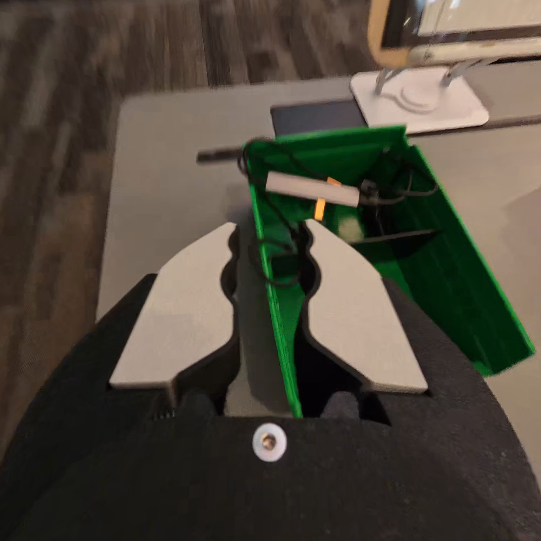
Between the white stand at 421,100 and the orange tag at 319,209, the nearer to the camera turns out to be the orange tag.
Measured point to point, the green bin at 446,271 and the orange tag at 319,209 are 160 mm apart.
Between the black divider at 399,237 and the spot at pixel 25,337, the one that comes first in depth is the black divider at 399,237.
